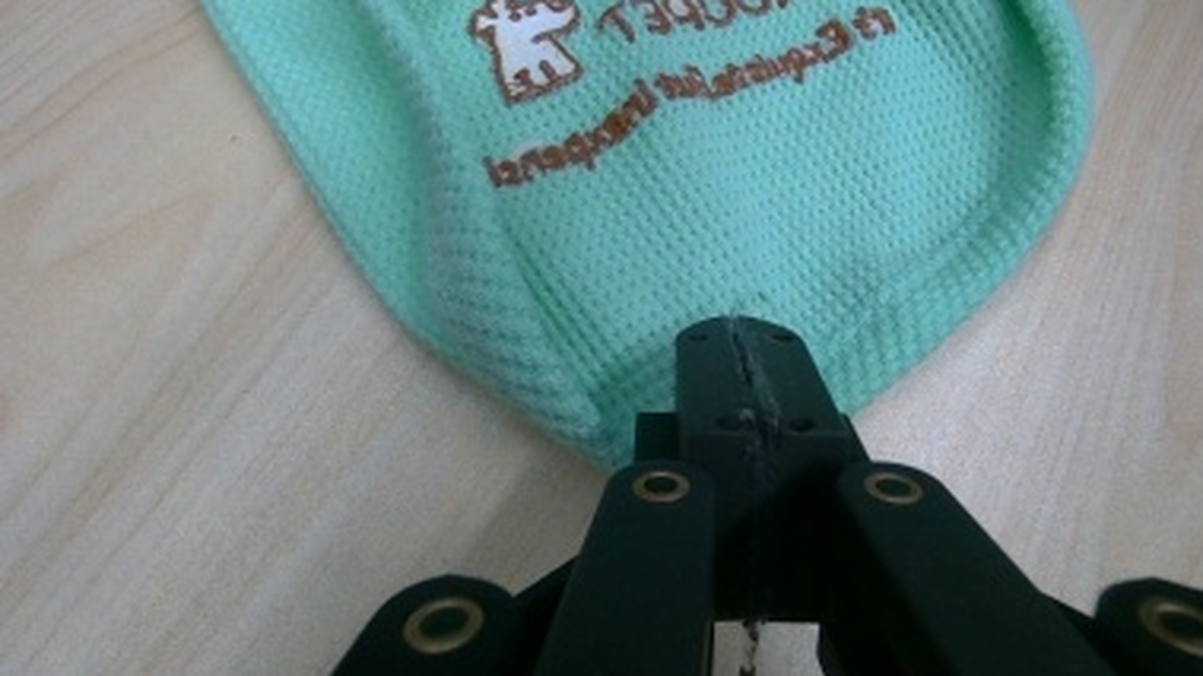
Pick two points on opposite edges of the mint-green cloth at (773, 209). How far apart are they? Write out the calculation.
Actual span: about 13.2 cm
Endpoints: (325, 209), (1055, 209)
Apparent span = 1055 - 325 = 730 px
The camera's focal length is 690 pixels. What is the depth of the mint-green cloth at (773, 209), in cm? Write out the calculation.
Depth = focal length * actual span / apparent span = 690 * 13.2 / 730 = 12.5 cm
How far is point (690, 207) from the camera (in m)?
0.116
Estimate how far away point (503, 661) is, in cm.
5.2
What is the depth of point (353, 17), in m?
0.129
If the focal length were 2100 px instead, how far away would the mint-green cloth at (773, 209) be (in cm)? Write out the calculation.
Depth = focal length * actual span / apparent span = 2100 * 13.2 / 730 = 38.0 cm
